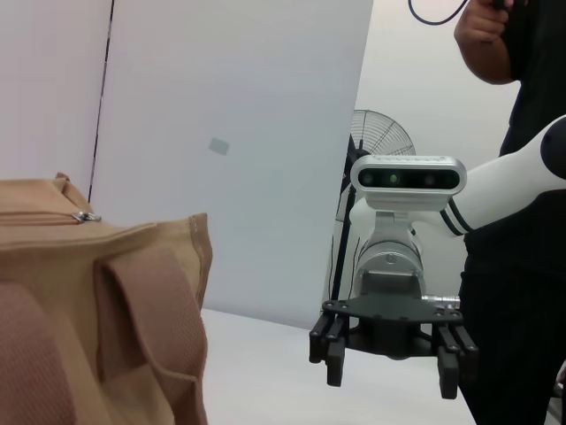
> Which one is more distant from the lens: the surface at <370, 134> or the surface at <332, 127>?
The surface at <370, 134>.
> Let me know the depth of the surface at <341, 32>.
31.7 inches.
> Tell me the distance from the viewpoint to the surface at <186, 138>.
34.1 inches.
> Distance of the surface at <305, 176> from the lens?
32.8 inches.
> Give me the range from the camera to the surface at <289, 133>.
32.8 inches.
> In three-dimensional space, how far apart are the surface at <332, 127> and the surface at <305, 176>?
3.4 inches.
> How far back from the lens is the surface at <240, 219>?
33.8 inches.
